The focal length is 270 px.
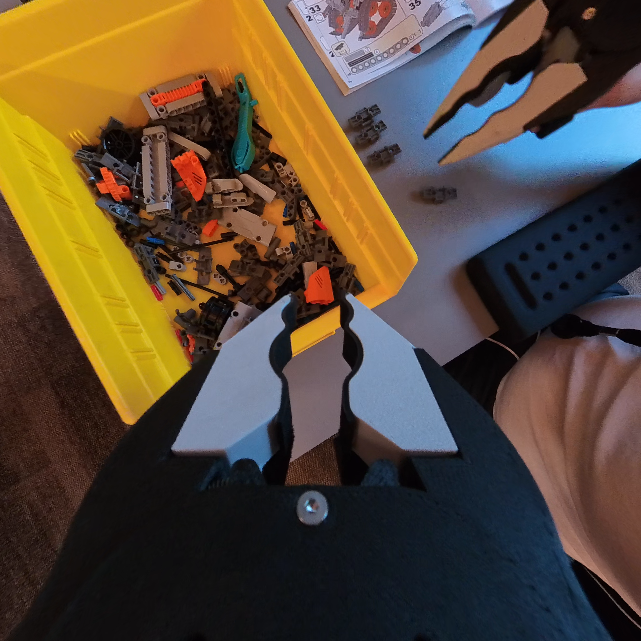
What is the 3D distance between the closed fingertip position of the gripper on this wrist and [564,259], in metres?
0.288

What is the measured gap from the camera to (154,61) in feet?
0.778

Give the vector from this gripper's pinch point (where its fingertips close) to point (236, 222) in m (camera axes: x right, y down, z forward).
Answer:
(-0.084, -0.084, 0.116)

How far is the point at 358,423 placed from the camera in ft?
0.230

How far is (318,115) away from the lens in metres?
0.197

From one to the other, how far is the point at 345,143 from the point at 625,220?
32.5 centimetres

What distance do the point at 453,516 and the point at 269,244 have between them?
0.850ft

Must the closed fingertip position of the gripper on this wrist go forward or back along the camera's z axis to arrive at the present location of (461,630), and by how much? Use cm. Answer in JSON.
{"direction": "back", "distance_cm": 11.5}

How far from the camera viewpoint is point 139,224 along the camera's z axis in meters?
0.266

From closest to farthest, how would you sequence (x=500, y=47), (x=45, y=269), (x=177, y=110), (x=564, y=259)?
(x=45, y=269) → (x=500, y=47) → (x=177, y=110) → (x=564, y=259)

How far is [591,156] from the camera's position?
1.035 feet

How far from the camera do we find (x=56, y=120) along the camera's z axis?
9.34 inches

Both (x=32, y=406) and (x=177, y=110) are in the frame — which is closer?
(x=177, y=110)

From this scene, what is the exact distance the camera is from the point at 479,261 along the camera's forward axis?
278 millimetres

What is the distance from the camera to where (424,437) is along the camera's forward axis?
0.066 meters

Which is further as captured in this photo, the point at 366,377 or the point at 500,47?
the point at 500,47

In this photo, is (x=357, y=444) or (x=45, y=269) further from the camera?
(x=45, y=269)

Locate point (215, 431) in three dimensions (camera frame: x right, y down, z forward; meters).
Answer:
(-0.027, 0.028, 0.068)

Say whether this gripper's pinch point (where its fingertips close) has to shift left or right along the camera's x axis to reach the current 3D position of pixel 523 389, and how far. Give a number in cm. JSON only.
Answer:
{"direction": "right", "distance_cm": 26.2}

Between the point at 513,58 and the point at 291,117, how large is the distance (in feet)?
0.588

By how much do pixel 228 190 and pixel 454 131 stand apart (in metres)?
0.263

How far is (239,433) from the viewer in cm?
6.7

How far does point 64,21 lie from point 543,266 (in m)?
0.451

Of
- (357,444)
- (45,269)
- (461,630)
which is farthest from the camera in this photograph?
(45,269)

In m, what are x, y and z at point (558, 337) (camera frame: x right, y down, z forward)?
(0.298, 0.022, 0.338)

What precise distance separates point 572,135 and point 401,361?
422 millimetres

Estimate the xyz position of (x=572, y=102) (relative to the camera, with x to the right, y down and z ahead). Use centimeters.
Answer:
(18.4, -16.0, 19.7)
